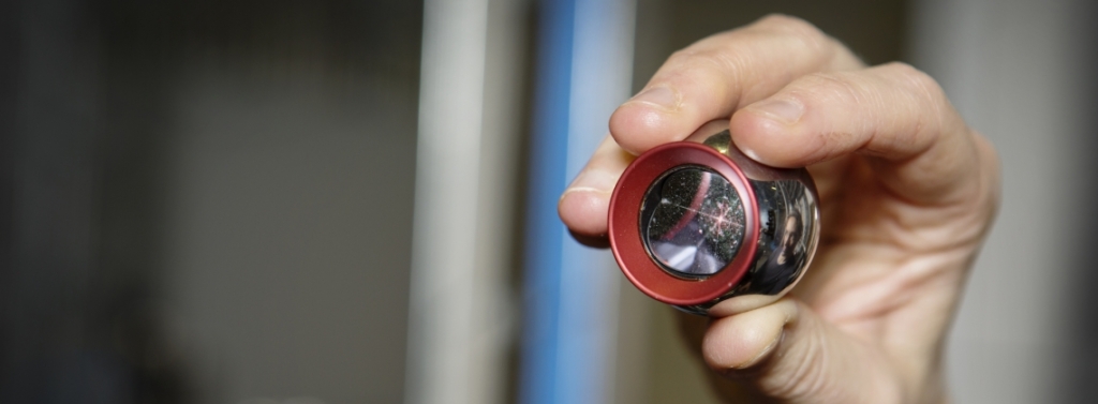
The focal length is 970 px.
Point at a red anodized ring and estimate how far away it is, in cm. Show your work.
Pixel: (633, 226)
Endpoints: (667, 144), (684, 304)
Size in pixels = √((684 − 667)² + (304 − 144)²) = 161 px
True size ≈ 3.4 cm
Distance = focal length × true size / size in pixels = 970 × 3.4 / 161 = 20.5 cm
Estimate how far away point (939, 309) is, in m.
0.296
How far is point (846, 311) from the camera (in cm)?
29.1
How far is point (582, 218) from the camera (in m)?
0.249
